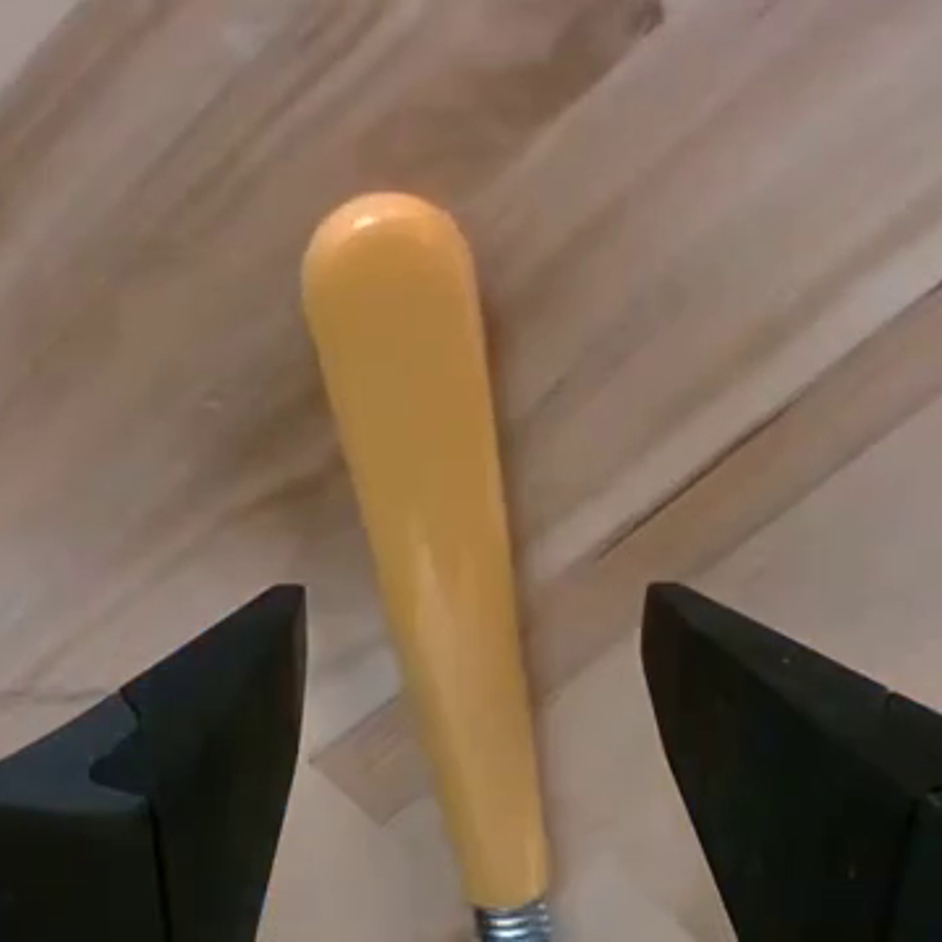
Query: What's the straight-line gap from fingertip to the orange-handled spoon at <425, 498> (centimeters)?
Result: 1.8 cm.
